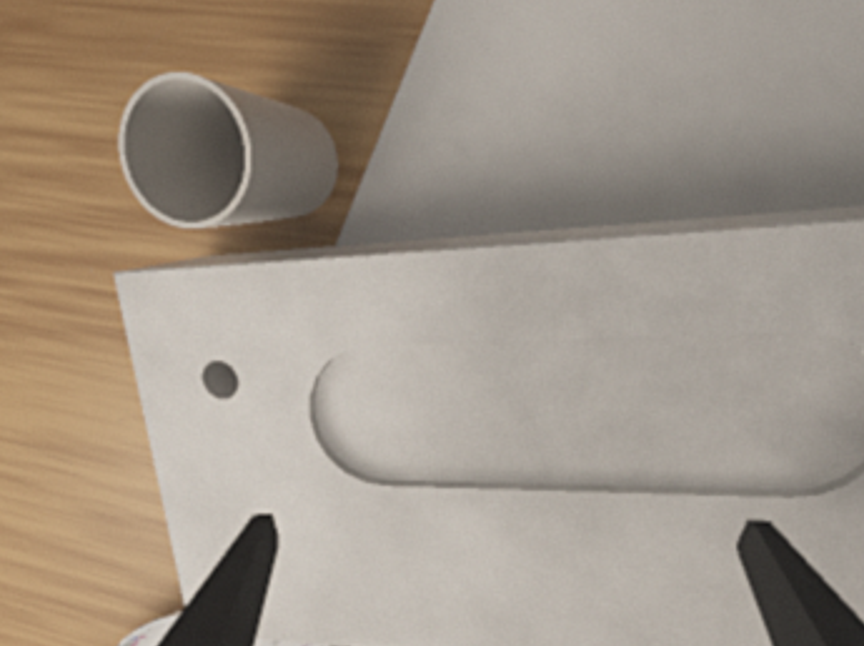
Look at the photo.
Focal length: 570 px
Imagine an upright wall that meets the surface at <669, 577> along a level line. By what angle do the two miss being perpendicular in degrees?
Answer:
0
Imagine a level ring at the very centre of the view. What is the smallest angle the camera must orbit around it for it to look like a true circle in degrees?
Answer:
19
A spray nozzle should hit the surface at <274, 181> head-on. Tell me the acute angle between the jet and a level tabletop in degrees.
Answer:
1
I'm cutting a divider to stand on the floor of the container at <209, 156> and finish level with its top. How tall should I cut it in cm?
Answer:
5
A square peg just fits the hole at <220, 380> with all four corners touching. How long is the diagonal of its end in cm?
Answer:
1
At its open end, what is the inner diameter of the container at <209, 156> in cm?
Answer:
3
